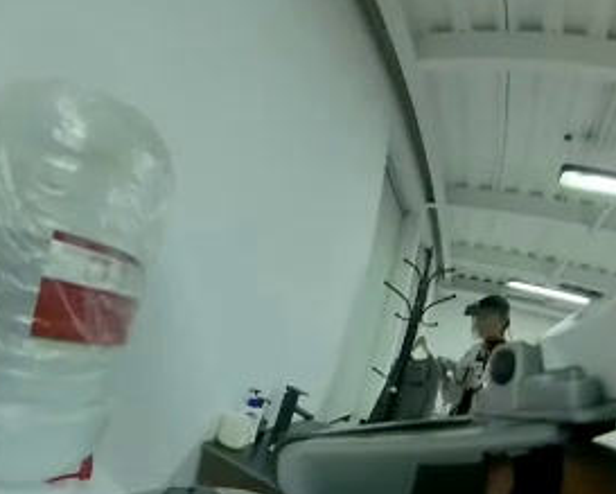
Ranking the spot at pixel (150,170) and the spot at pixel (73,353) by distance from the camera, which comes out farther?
spot at pixel (150,170)
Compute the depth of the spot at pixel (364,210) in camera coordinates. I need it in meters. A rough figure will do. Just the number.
1.84
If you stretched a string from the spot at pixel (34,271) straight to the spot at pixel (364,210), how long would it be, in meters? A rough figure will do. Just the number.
1.71
